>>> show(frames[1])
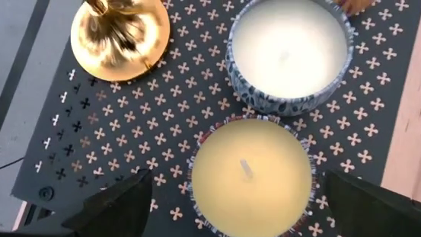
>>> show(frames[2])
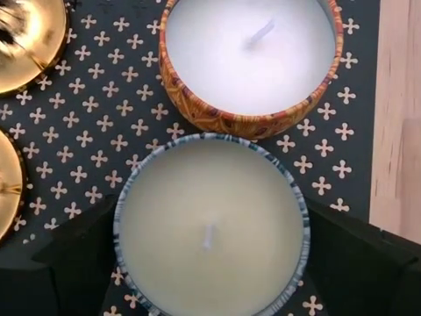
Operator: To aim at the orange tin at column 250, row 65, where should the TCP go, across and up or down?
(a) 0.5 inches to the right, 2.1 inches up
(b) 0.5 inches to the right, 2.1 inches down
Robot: a
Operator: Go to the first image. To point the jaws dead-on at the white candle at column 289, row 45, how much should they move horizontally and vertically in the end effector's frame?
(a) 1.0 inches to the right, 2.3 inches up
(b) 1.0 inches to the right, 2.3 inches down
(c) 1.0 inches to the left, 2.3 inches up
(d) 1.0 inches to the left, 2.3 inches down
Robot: a
